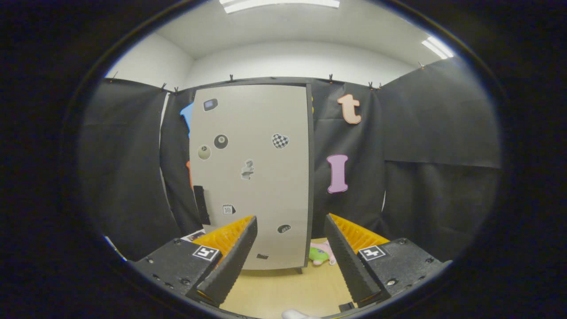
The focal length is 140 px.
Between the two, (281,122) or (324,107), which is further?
(324,107)

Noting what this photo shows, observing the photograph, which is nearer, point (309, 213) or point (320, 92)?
point (309, 213)

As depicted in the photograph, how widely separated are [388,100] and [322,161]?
812mm

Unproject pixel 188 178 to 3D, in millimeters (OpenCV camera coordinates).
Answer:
(-766, 150, 906)

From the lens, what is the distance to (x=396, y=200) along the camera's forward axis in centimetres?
81.7

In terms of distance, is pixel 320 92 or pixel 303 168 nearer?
pixel 303 168

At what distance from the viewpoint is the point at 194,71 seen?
967 millimetres

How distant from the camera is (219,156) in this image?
14.75 inches

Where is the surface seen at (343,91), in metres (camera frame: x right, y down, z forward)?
(0.455, -0.654, 0.964)

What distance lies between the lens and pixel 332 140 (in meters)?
0.997

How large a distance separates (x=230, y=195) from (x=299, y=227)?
0.246m

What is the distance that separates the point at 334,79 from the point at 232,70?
2.994 feet

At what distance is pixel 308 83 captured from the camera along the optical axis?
1.362 ft

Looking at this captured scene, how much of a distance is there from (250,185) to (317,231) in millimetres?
924

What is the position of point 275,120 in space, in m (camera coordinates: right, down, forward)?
(-0.036, -0.136, 0.399)

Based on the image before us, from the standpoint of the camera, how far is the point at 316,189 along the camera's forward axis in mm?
1018

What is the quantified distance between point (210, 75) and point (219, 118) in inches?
45.37

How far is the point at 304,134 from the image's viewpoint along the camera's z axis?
16.51 inches

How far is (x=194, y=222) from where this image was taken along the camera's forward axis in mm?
901

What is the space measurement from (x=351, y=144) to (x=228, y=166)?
0.894m

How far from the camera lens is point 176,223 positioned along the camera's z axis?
86.2 centimetres
